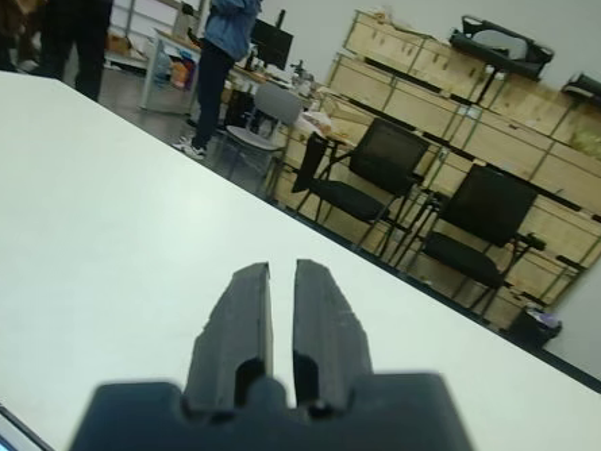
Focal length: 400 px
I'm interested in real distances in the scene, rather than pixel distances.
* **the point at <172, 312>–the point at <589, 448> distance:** 0.450 m
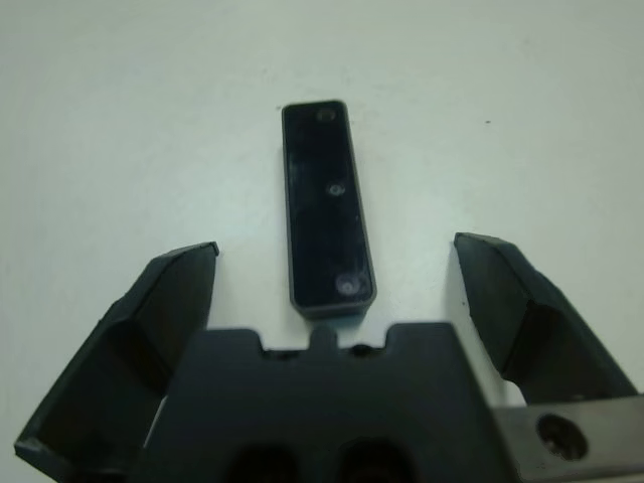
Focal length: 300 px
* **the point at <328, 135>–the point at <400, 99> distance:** 0.056 m
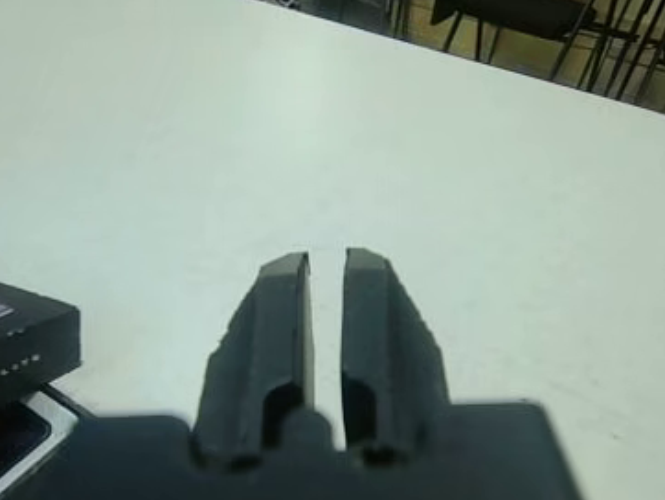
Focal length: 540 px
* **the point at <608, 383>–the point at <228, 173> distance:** 0.252 m
